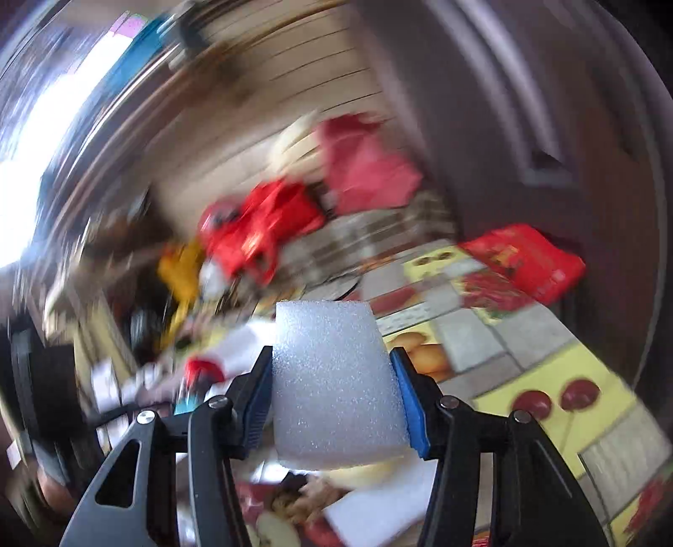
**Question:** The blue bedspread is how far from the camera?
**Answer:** Can't see any blue bedspread.

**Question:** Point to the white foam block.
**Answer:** (332, 379)

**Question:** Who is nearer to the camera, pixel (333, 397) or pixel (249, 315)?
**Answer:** Pixel (333, 397).

